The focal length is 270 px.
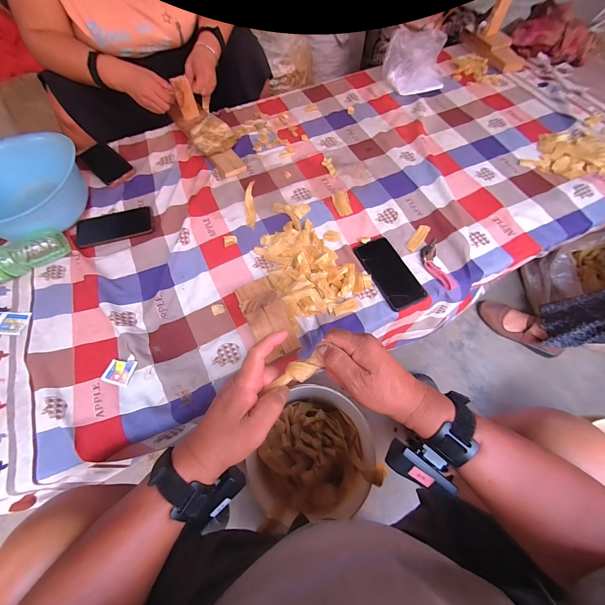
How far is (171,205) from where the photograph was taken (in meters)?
0.648

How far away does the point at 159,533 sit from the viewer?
256 mm

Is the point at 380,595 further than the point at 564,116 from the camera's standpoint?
No

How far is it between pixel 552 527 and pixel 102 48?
1203 mm

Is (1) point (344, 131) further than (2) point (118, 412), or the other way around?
(1) point (344, 131)

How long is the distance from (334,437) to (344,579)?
388 millimetres

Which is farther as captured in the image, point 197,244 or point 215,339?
point 197,244

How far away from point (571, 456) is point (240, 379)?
0.363m

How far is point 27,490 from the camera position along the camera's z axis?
42.5cm

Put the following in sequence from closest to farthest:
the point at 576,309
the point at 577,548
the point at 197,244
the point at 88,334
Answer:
1. the point at 577,548
2. the point at 88,334
3. the point at 197,244
4. the point at 576,309

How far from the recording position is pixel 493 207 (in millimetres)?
618

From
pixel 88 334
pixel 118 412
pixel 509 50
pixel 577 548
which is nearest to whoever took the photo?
pixel 577 548

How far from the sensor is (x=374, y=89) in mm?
818

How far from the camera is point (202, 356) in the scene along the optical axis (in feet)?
1.634

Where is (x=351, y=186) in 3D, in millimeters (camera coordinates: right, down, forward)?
(118, -280, 662)

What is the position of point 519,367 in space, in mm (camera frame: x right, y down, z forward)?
(655, 195, 830)

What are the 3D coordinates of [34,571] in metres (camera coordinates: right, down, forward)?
(-0.261, 0.262, 0.268)

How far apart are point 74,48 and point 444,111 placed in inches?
38.71

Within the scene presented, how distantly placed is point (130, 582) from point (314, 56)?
1684mm

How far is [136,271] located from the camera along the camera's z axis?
0.580 metres

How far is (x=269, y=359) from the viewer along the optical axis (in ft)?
1.521

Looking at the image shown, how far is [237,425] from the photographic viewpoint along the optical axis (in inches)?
10.80

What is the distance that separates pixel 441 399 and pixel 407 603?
16.8cm
